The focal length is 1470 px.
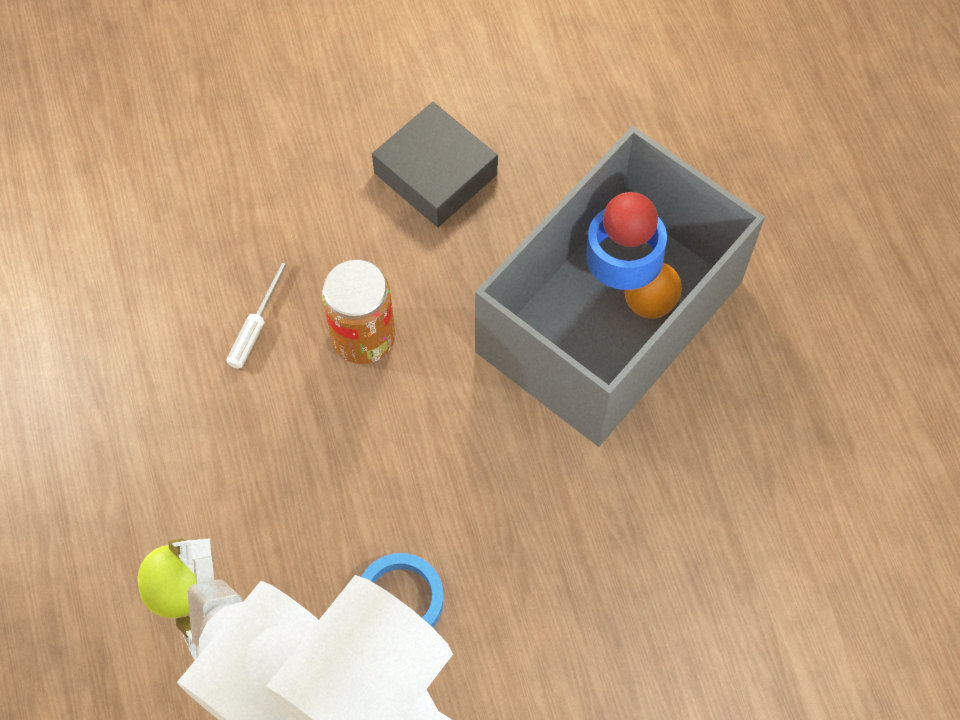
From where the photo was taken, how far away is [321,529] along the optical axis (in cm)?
177.6

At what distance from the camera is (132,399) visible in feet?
6.056

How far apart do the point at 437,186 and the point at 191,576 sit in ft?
2.044

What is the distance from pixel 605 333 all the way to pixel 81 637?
0.738 meters

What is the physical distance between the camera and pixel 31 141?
200.1 centimetres

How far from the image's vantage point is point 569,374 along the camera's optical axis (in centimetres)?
170.6

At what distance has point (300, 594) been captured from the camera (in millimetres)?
1743

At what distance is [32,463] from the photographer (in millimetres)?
1811

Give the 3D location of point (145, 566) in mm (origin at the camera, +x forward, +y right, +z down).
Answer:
(1577, -358, 221)

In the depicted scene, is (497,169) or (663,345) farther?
(497,169)

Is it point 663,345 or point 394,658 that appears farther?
point 663,345

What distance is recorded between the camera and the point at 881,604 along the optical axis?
1.739 meters

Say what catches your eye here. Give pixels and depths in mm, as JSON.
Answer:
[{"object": "jar", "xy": [359, 311], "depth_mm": 1740}]

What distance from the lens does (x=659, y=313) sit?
6.058 ft

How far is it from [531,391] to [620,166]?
0.305 metres

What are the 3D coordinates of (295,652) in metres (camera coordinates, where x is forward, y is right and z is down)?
(1.210, -0.152, 0.240)

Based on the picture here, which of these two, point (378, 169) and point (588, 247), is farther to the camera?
point (378, 169)

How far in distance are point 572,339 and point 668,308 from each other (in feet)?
0.420
